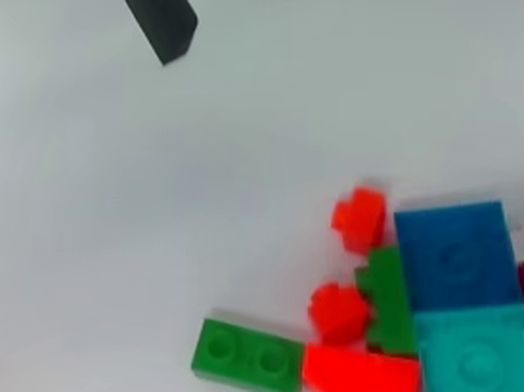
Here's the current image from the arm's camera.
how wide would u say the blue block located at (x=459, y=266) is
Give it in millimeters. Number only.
30
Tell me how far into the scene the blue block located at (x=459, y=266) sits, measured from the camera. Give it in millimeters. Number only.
332
